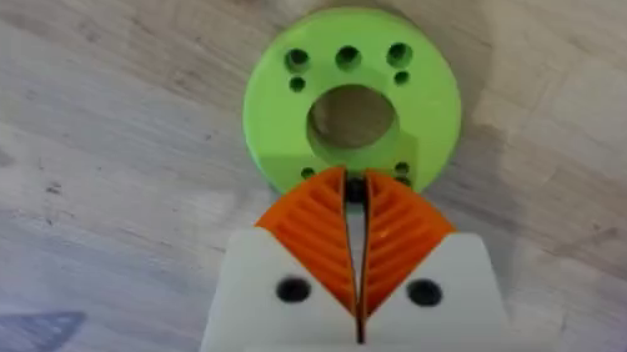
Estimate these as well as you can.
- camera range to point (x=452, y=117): 7.5 inches.
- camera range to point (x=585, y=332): 10.7 inches.
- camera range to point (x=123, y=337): 11.2 inches.
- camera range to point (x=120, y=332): 11.1 inches.
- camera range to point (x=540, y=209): 9.1 inches.
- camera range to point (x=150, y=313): 10.8 inches.
